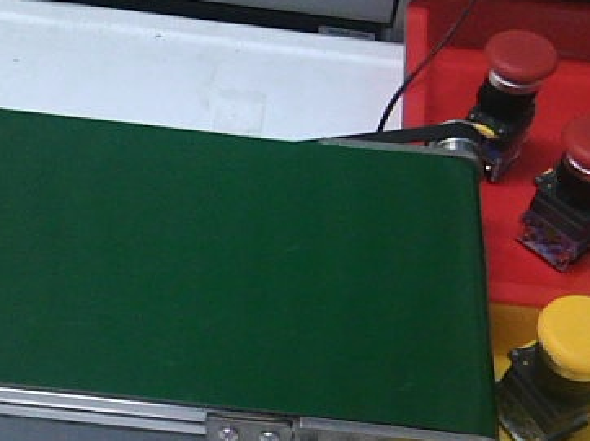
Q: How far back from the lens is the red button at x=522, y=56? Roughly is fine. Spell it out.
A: forty-two centimetres
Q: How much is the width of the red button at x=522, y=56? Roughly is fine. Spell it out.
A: four centimetres
